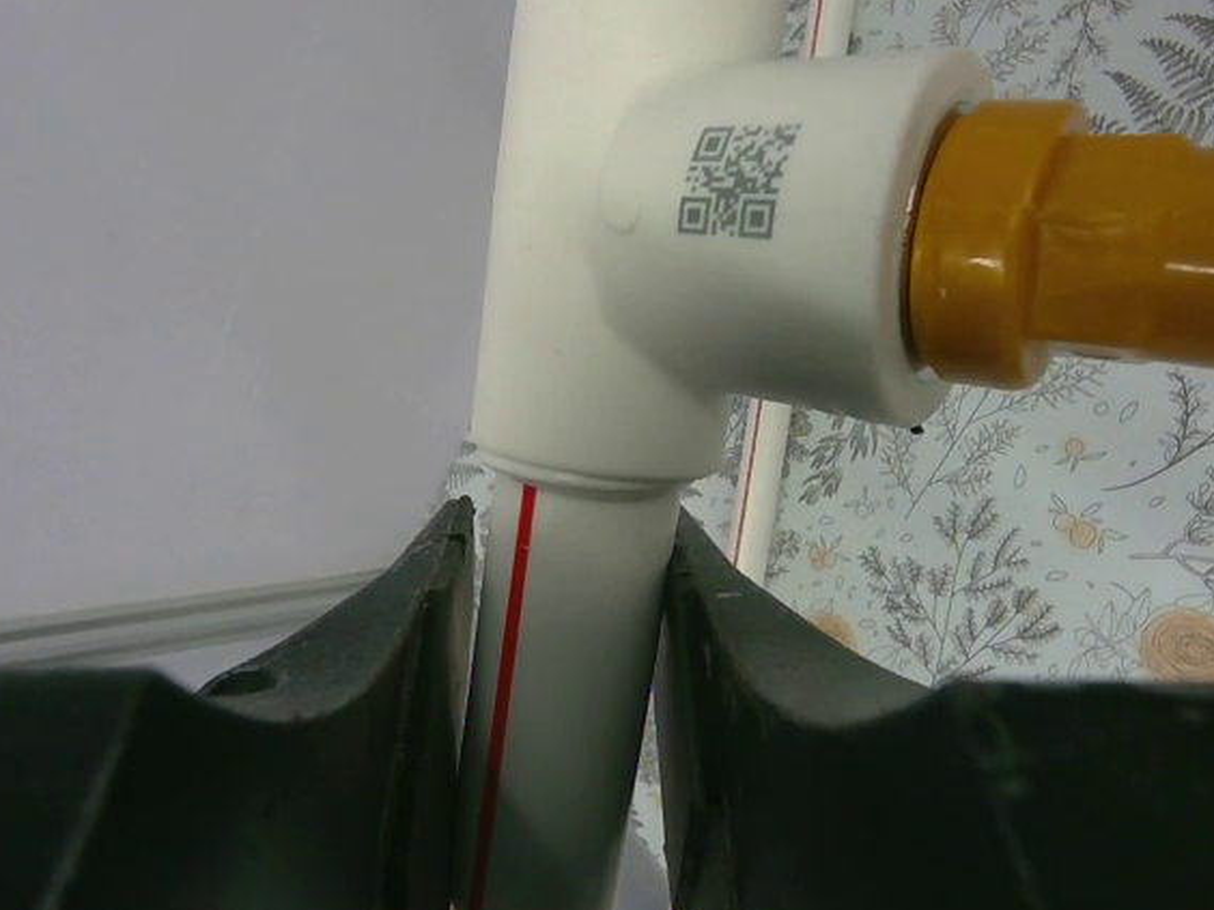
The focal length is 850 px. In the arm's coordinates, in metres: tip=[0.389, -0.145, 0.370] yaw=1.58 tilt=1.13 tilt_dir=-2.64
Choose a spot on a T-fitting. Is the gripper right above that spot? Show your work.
T-fitting: pixel (739, 237)
Spot straight below the gripper: (1098, 483)
Offset right in the picture ≈ 0.057 m (measured parallel to the ground, though from here the point appears left of the landing spot)
Offset up in the picture ≈ 0.034 m
Picture right, in the arm's axes = (cos(yaw), sin(yaw)) = (cos(1.58), sin(1.58)) = (-0.009, 1.000)
Picture up, in the arm's axes = (-sin(yaw), cos(yaw)) = (-1.000, -0.009)
Move = offset right × picture right + offset up × picture up = 0.057 × (-0.009, 1.000) + 0.034 × (-1.000, -0.009) = (-0.035, 0.057) m
New position = tip + move = (0.389, -0.145) + (-0.035, 0.057) = (0.354, -0.088) m
Distance to move = √((-0.035)² + 0.057²) = 0.067 m
Lined up (within 0.02 m)? 0.067 ≥ 0.02, so no
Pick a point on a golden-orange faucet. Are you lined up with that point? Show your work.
Golden-orange faucet: pixel (1083, 269)
Spot straight below the gripper: (1098, 483)
Offset right in the picture ≈ 0.087 m
Offset up in the picture ≈ 0.027 m
Picture right, in the arm's axes = (cos(yaw), sin(yaw)) = (cos(1.58), sin(1.58)) = (-0.009, 1.000)
Picture up, in the arm's axes = (-sin(yaw), cos(yaw)) = (-1.000, -0.009)
Move = offset right × picture right + offset up × picture up = 0.087 × (-0.009, 1.000) + 0.027 × (-1.000, -0.009) = (-0.028, 0.087) m
New position = tip + move = (0.389, -0.145) + (-0.028, 0.087) = (0.361, -0.058) m
Distance to move = √((-0.028)² + 0.087²) = 0.091 m
Lined up (within 0.02 m)? 0.091 ≥ 0.02, so no
